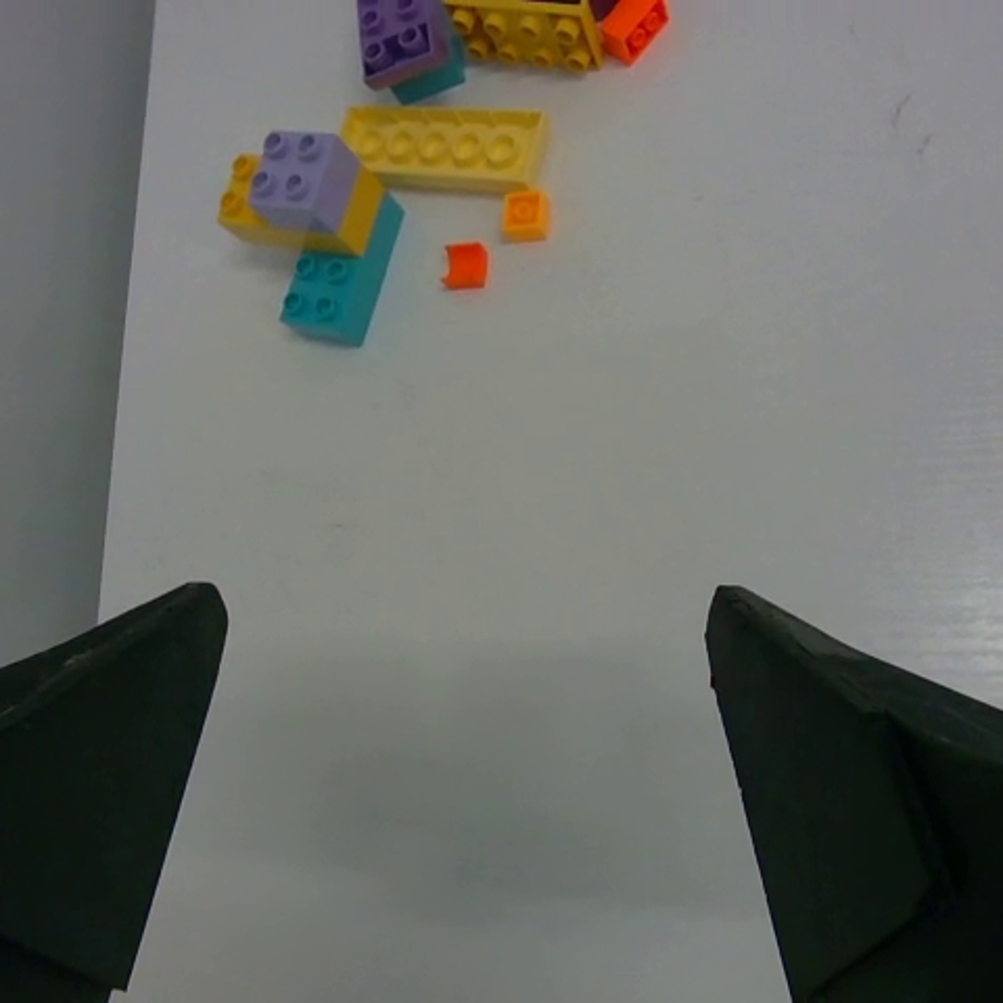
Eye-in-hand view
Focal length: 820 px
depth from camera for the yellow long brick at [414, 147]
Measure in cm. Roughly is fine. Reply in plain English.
The yellow long brick at [414, 147] appears at a camera distance of 34 cm.
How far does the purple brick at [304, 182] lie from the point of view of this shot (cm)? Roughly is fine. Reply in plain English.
The purple brick at [304, 182] sits 30 cm from the camera.
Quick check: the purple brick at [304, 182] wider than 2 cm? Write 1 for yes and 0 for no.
1
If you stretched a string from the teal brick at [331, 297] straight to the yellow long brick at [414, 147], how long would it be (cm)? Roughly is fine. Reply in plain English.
Measured point to point, the teal brick at [331, 297] and the yellow long brick at [414, 147] are 8 cm apart.
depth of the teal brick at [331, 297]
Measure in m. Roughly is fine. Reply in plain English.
In this image, the depth of the teal brick at [331, 297] is roughly 0.33 m.
